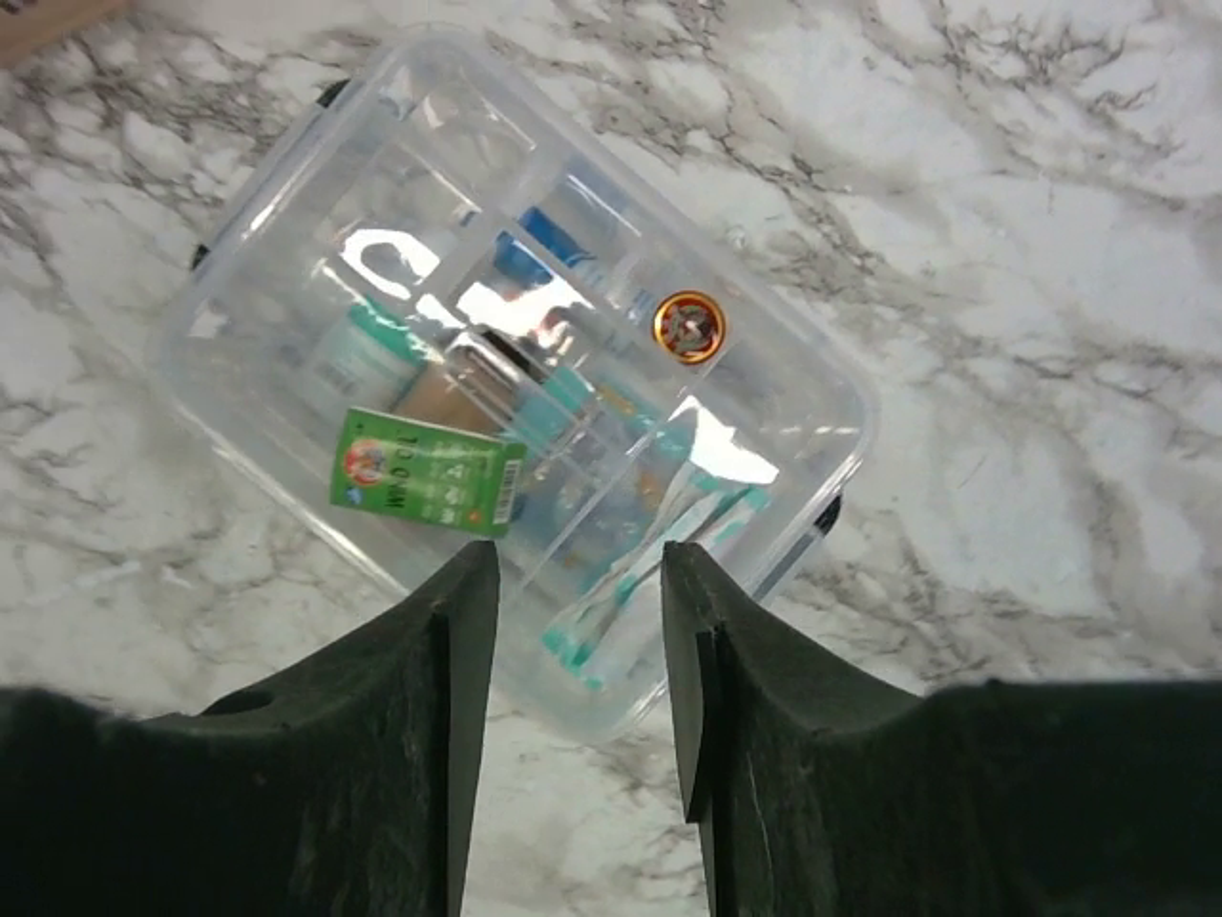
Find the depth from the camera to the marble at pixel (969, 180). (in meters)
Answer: 0.372 meters
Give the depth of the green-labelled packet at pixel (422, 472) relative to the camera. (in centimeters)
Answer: 24.9 centimeters
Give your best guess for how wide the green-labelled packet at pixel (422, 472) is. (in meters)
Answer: 0.032 meters
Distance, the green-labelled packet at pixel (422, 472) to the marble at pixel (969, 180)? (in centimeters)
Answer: 30.6 centimeters
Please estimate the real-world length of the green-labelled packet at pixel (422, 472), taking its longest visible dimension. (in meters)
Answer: 0.060 meters
